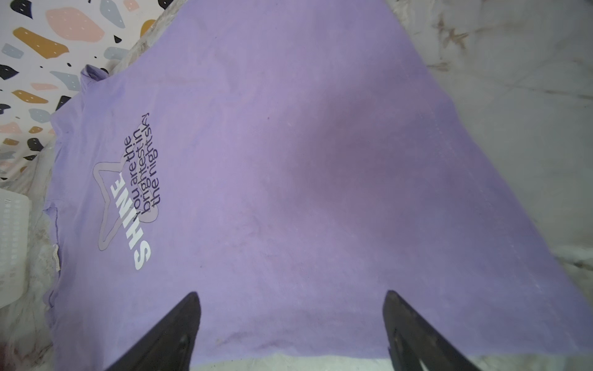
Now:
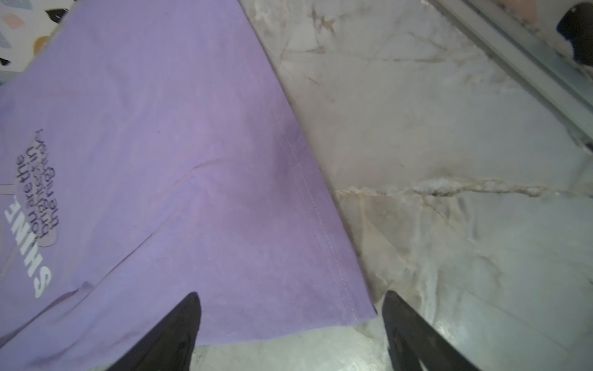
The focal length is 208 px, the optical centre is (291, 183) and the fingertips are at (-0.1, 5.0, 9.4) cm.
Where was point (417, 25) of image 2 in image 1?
[587, 52]
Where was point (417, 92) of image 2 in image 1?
[575, 136]
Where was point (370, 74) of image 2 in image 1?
[507, 104]
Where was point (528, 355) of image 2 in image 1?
out of view
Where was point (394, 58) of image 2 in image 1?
[547, 90]
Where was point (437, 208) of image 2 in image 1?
[579, 283]
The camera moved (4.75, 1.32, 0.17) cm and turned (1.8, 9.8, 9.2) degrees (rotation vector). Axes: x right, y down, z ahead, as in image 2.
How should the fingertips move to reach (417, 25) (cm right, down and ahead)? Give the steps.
In image 1: (587, 52)
Lens distortion: small
Corrected for the turn = (587, 52) rotated by (-1.8, -9.8, -9.2) degrees = (478, 49)
Disparity in x = 478 - 417 = 61 px
Pixels from centre = 478 - 291 = 187 px
Depth = (focal length * move right - pixels from centre * move ahead) / disparity = (208 * 4.75 - 187 * 0.17) / 61 = (988 - 31.79) / 61 = 956.21 / 61 = 15.7 cm
Right of the camera: about 9.5 cm
Down from the camera: about -11.2 cm
From the fingertips = (right, down, depth) - fingertips = (9.5, -11.2, 15.7) - (-0.1, 5.0, 9.4) = (9.6, -16.2, 6.3) cm
Between the fingers? no
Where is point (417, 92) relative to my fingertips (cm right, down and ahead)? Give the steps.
In image 1: (575, 136)
Lens distortion: small
Corrected for the turn = (575, 136) rotated by (-1.8, -9.8, -9.2) degrees = (482, 116)
Disparity in x = 482 - 417 = 65 px
Pixels from centre = 482 - 291 = 191 px
Depth = (focal length * move right - pixels from centre * move ahead) / disparity = (208 * 4.75 - 191 * 0.17) / 65 = (988 - 32.47) / 65 = 955.53 / 65 = 14.7 cm
Right of the camera: about 8.9 cm
Down from the camera: about -6.0 cm
From the fingertips = (right, down, depth) - fingertips = (8.9, -6.0, 14.7) - (-0.1, 5.0, 9.4) = (9.0, -11.0, 5.3) cm
Between the fingers? no
